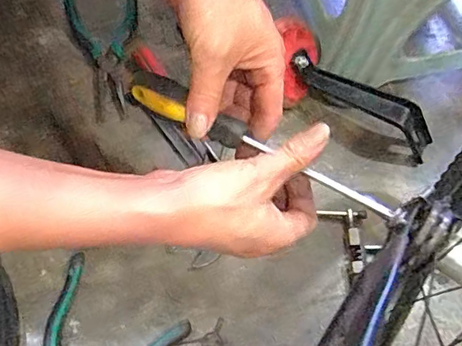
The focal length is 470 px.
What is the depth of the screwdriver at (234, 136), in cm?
35.0
